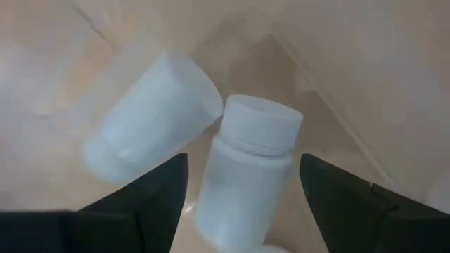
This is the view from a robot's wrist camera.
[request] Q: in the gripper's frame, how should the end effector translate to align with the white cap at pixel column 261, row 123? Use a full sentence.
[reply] To line the gripper up with the white cap at pixel column 261, row 123, it should move 0.2 in to the right and 0.9 in up.
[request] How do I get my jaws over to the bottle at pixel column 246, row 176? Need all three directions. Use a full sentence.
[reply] Expressed in the hand's own frame, the displacement to the bottle at pixel column 246, row 176 is 0.0 in to the left, 0.1 in down and 0.3 in back.
